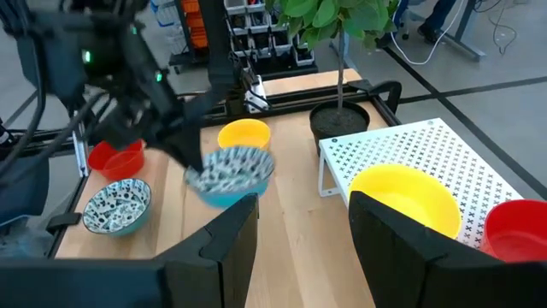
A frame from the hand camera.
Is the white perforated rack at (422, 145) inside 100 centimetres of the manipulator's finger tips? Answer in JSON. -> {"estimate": true}
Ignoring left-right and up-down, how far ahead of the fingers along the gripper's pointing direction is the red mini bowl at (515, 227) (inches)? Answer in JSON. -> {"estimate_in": 6.6}
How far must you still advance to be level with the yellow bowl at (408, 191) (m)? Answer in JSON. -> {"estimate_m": 0.221}
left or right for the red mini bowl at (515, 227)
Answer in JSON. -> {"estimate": "right"}
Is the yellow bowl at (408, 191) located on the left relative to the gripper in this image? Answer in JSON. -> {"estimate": false}
